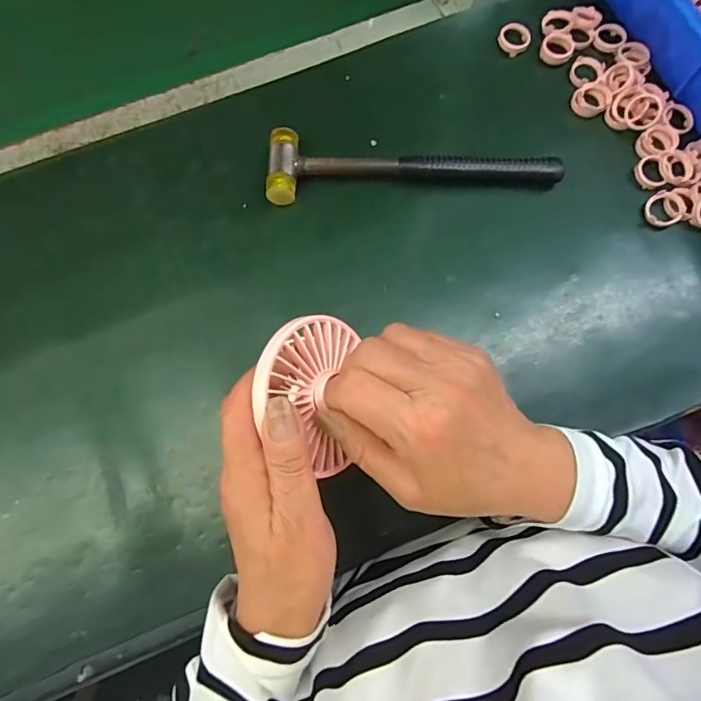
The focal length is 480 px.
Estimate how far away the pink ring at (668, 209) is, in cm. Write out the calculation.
Edges: (643, 209), (686, 209)
Physical span ≈ 3.6 cm
Apparent span = 686 − 643 = 43 px
Depth = focal length × physical span ÷ apparent span = 480 × 3.6 ÷ 43 = 40.2 cm
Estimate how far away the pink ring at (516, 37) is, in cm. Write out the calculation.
Edges: (513, 21), (513, 58)
Physical span ≈ 3.3 cm
Apparent span = 58 − 21 = 37 px
Depth = focal length × physical span ÷ apparent span = 480 × 3.3 ÷ 37 = 42.8 cm
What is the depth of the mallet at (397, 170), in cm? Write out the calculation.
Edges: (269, 147), (560, 181)
Physical span ≈ 24.9 cm
Apparent span = √((560 − 269)² + (181 − 147)²) = 293 px
Depth = focal length × physical span ÷ apparent span = 480 × 24.9 ÷ 293 = 40.8 cm
